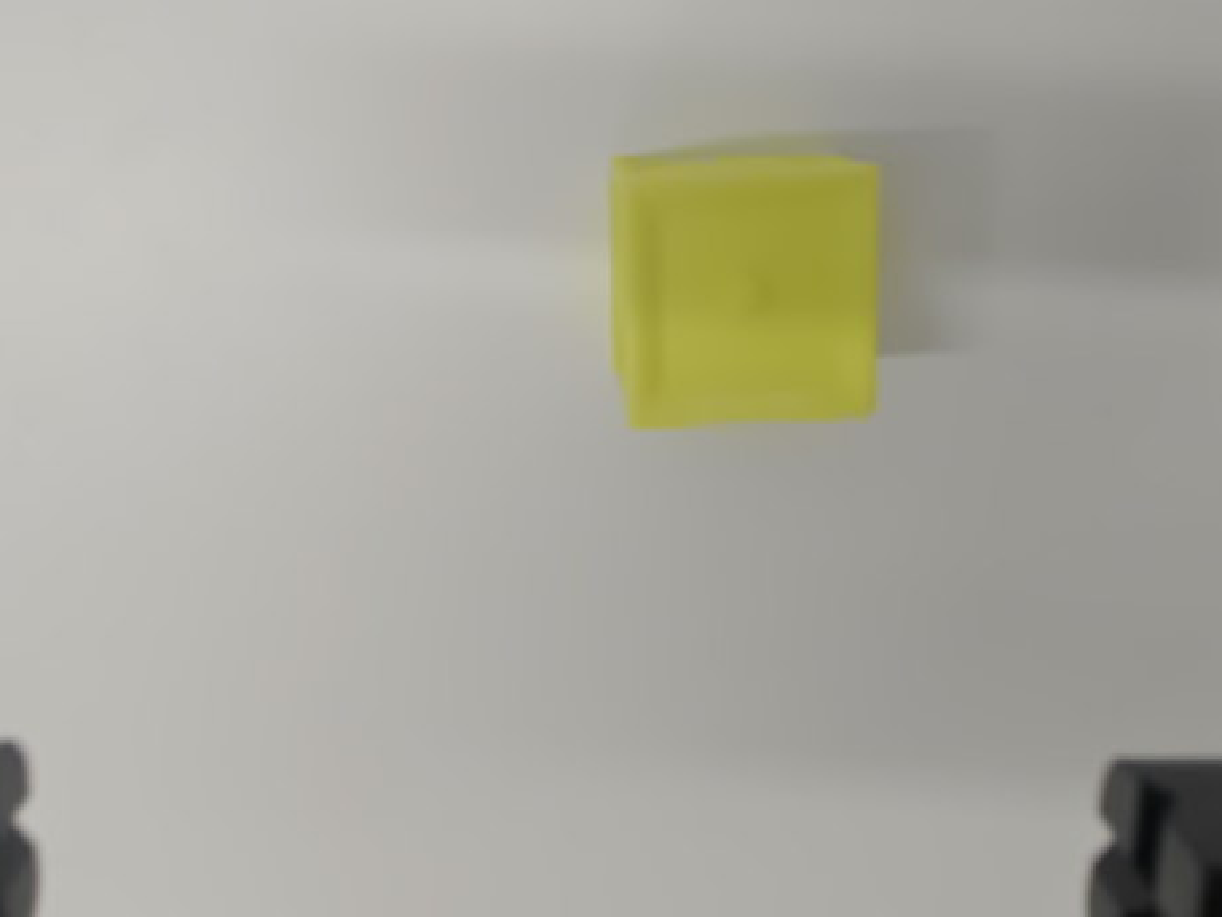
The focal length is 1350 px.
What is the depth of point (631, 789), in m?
0.38
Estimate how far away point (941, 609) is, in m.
0.36
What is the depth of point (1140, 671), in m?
0.37
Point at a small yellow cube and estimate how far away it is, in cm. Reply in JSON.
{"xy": [743, 250], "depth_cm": 28.7}
